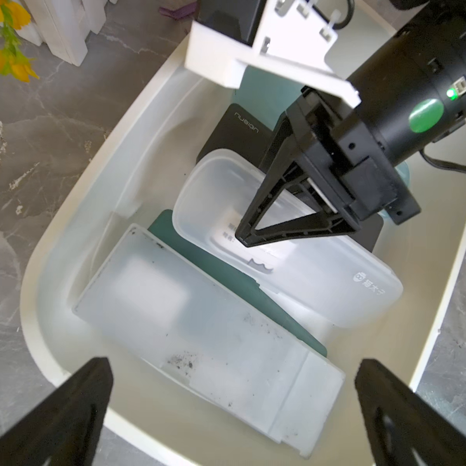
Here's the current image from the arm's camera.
- Which way and how far, horizontally and vertically, to line the fingers up with the black case near (229, 133)?
- Correction is 1mm to the right and 50mm up.
- Euclidean distance, fingertips → the storage box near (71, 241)?
- 133mm from the fingertips.
- What is the lateral distance, with direction, from the gripper tips to the frosted rectangular case near (197, 334)?
- 24mm to the left, approximately.
- Robot, how far forward along the approach axis is the frosted rectangular case near (197, 334) from your fingertips?
- Estimated 77mm.
